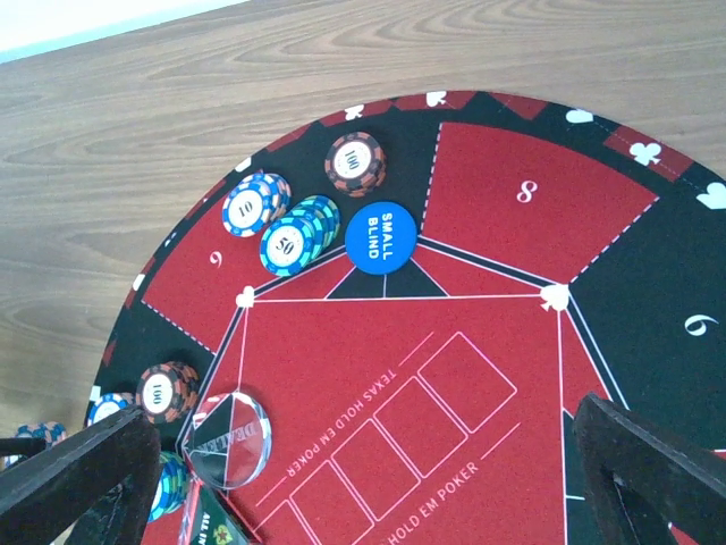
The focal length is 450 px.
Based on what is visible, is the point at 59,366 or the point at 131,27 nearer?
the point at 59,366

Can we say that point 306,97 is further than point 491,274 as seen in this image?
Yes

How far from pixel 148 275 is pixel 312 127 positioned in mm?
177

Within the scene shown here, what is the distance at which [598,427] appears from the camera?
0.086 m

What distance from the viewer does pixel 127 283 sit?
36.7cm

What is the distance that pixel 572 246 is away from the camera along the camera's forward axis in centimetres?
24.6

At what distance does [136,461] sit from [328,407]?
0.198 meters

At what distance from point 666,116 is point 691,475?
24.9 cm

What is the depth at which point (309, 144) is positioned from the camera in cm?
32.8

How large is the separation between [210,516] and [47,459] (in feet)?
0.845

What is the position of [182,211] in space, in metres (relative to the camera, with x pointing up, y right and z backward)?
(0.051, -0.150, -0.363)

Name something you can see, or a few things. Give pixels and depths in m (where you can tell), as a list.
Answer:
- clear dealer button [231,437]
- blue SMALL BLIND disc [381,236]: 0.286 m

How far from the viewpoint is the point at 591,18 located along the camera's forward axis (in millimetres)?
274

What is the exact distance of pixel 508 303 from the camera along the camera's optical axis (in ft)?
0.827

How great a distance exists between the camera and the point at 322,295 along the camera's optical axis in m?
0.296

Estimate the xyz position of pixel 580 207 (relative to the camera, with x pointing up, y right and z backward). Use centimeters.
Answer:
(3.8, 12.2, -25.0)

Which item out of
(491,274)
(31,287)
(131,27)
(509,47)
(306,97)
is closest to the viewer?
(491,274)

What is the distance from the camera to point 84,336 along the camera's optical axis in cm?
37.2
